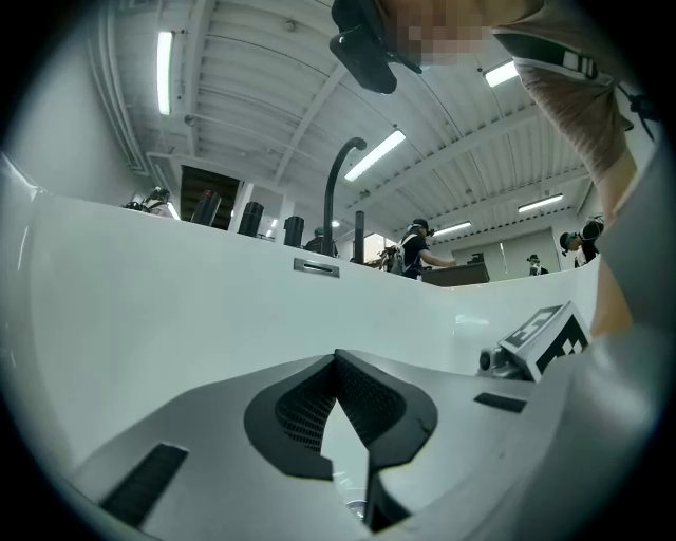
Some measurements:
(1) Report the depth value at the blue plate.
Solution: blue plate not visible
(2) camera to pixel (247,206) longer than camera to pixel (368,312)? Reply YES or NO.
Solution: NO
(3) Give an estimate of the distance between pixel (189,280) and pixel (455,148).
Solution: 3135 millimeters
